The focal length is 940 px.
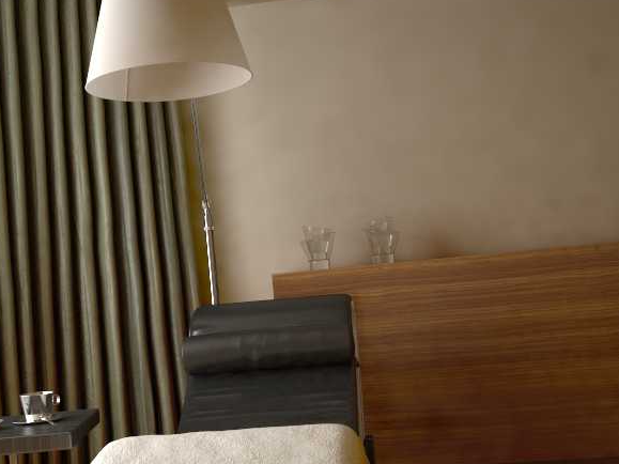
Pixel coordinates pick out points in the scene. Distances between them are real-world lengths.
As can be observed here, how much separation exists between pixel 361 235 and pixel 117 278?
1.12 meters

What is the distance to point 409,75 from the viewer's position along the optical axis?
14.2ft

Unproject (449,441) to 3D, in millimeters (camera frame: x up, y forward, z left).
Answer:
(-818, 3789, -544)

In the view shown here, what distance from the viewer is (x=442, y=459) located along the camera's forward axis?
379 cm

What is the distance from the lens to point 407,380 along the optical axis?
381 cm

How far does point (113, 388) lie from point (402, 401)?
3.84ft

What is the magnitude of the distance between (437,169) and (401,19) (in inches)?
27.7

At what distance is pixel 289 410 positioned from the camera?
2981 millimetres

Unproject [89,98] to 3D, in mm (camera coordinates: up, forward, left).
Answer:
(563, 3918, 930)

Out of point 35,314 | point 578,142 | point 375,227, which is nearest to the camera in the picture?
point 35,314

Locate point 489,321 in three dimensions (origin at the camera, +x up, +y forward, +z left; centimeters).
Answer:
(-35, 380, -70)

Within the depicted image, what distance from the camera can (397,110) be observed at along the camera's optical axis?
431 cm

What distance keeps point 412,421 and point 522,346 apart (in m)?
0.52

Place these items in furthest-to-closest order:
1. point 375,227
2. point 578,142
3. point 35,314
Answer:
point 578,142
point 375,227
point 35,314

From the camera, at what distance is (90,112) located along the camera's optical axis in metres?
3.92

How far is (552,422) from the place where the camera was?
3.76 metres

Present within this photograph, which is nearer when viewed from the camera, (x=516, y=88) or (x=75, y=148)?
(x=75, y=148)

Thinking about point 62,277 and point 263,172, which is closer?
point 62,277

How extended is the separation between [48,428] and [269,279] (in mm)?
1915

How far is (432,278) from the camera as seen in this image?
3.82 m

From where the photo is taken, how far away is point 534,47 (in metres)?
4.28

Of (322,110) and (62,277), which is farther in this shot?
(322,110)

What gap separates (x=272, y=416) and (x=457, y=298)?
1142mm
